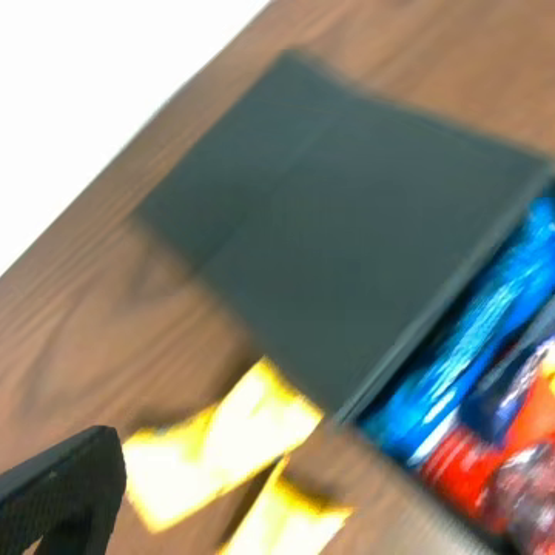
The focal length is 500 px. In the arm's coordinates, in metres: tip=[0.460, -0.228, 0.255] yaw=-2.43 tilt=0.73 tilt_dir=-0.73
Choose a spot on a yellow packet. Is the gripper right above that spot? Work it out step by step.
Yellow packet: at (193, 460)
Where the gripper would land: (385, 428)
Offset right in the picture ≈ -0.127 m
Offset up in the picture ≈ -0.022 m
Picture right, in the arm's axes = (cos(yaw), sin(yaw)) = (cos(-2.43), sin(-2.43)) = (-0.757, -0.653)
Picture up, in the arm's axes = (-sin(yaw), cos(yaw)) = (0.653, -0.757)
Move = offset right × picture right + offset up × picture up = -0.127 × (-0.757, -0.653) + (-0.022) × (0.653, -0.757) = (0.082, 0.100) m
New position = tip + move = (0.460, -0.228) + (0.082, 0.100) = (0.542, -0.128) m
Length of the move = √(0.082² + 0.100²) = 0.129 m
Lined up (within 0.02 m)? 0.129 ≥ 0.02, so no
